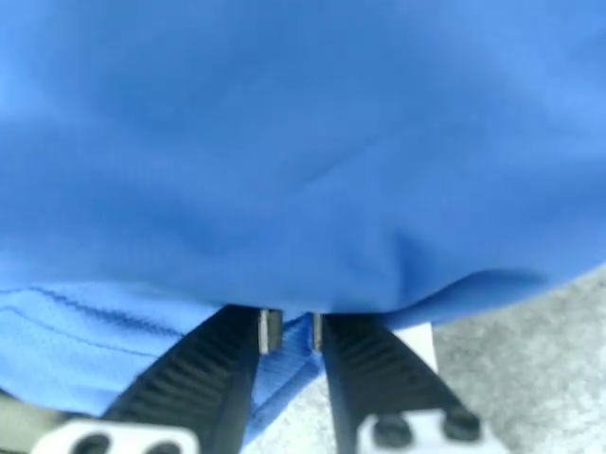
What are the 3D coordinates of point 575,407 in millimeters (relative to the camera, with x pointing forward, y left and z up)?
(150, -96, -63)

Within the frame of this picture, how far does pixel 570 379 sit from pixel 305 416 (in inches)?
3.51

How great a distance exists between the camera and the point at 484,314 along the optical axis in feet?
0.408

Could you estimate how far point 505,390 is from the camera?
0.468 feet

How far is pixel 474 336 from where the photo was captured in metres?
0.129

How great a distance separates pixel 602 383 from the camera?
0.143 meters

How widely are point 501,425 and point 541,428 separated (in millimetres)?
17

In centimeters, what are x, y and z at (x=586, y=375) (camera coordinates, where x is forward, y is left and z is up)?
(14.1, -9.4, -4.9)

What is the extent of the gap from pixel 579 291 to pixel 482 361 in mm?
35

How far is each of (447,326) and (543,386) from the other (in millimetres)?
47

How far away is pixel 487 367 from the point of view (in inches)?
5.37

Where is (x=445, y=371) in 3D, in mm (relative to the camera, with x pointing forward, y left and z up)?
(137, -46, -46)

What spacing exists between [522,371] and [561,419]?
0.035 m

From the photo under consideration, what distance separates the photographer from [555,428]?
0.156 m

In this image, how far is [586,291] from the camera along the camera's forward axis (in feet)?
0.395

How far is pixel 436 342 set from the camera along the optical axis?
130 mm

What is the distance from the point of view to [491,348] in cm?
13.2
